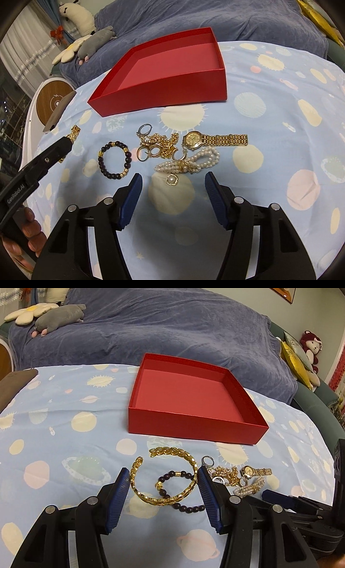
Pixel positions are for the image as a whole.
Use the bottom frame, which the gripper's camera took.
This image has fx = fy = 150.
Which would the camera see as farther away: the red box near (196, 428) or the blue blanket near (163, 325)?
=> blue blanket
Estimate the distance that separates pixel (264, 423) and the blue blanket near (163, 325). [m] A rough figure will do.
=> 1.02
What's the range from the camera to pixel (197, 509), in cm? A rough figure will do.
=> 16
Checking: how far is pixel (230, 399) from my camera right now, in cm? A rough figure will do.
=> 37
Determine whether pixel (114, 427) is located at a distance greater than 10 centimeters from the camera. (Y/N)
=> Y.
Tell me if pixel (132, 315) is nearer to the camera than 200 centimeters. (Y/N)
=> Y.
